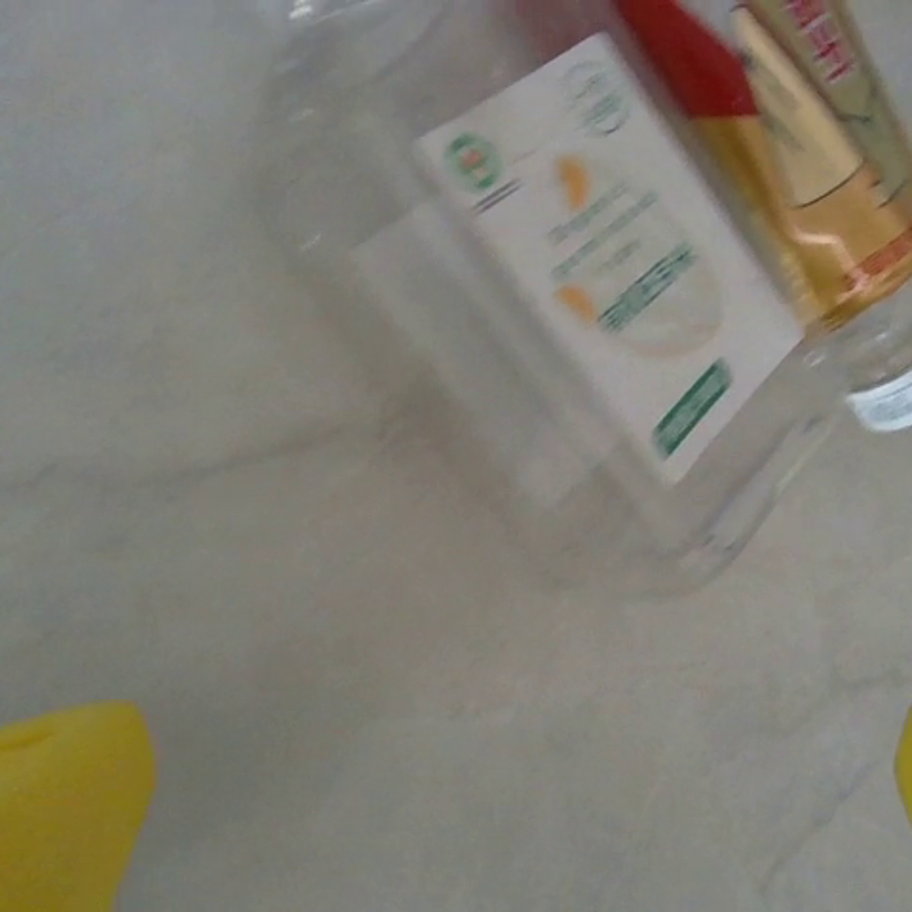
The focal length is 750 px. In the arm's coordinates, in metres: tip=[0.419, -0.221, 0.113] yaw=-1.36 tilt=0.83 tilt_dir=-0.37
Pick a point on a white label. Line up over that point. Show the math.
White label: pixel (572, 179)
Spot straight below the gripper: (318, 686)
Error right in the picture ≈ 0.033 m
Error up in the picture ≈ 0.105 m
Picture right, in the arm's axes = (cos(yaw), sin(yaw)) = (cos(-1.36), sin(-1.36)) = (0.209, -0.978)
Picture up, in the arm's axes = (-sin(yaw), cos(yaw)) = (0.978, 0.209)
Move = error right × picture right + error up × picture up = 0.033 × (0.209, -0.978) + 0.105 × (0.978, 0.209) = (0.110, -0.010) m
New position = tip + move = (0.419, -0.221) + (0.110, -0.010) = (0.529, -0.231) m
Distance to move = √(0.110² + (-0.010)²) = 0.110 m
Already lined up (within 0.02 m)? 0.110 ≥ 0.02, so no
